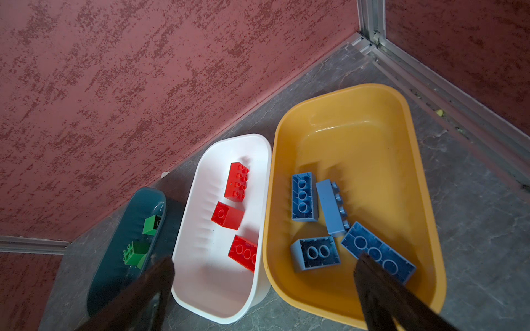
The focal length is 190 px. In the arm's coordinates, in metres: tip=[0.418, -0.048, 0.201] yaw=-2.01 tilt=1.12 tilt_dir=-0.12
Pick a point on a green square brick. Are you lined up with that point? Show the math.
Green square brick: pixel (151, 223)
Where the gripper would land if lowered straight down: (341, 275)
Offset right in the image: about -0.375 m
Offset up in the image: about 0.101 m
Image right, in the arm's axes = (cos(yaw), sin(yaw)) = (cos(-2.01), sin(-2.01)) = (-0.425, -0.905)
Image up, in the arm's axes = (-sin(yaw), cos(yaw)) = (0.905, -0.425)
Move = offset right * image right + offset up * image up = -0.375 * (-0.425, -0.905) + 0.101 * (0.905, -0.425) = (0.251, 0.296) m
Target = tip + move = (0.418, -0.048) + (0.251, 0.296) = (0.669, 0.248) m
Length of the move = sqrt(0.251^2 + 0.296^2) = 0.388 m
Lined up (within 0.02 m)? 0.388 >= 0.02, so no
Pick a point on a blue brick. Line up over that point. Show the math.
Blue brick: pixel (359, 242)
Where the gripper would land if lowered straight down: (341, 275)
Offset right in the image: about 0.031 m
Offset up in the image: about 0.031 m
Image right, in the arm's axes = (cos(yaw), sin(yaw)) = (cos(-2.01), sin(-2.01)) = (-0.425, -0.905)
Image up, in the arm's axes = (-sin(yaw), cos(yaw)) = (0.905, -0.425)
Move = offset right * image right + offset up * image up = 0.031 * (-0.425, -0.905) + 0.031 * (0.905, -0.425) = (0.015, -0.041) m
Target = tip + move = (0.418, -0.048) + (0.015, -0.041) = (0.433, -0.089) m
Length of the move = sqrt(0.015^2 + (-0.041)^2) = 0.044 m
Lined up before moving (within 0.02 m)? 0.044 >= 0.02, so no
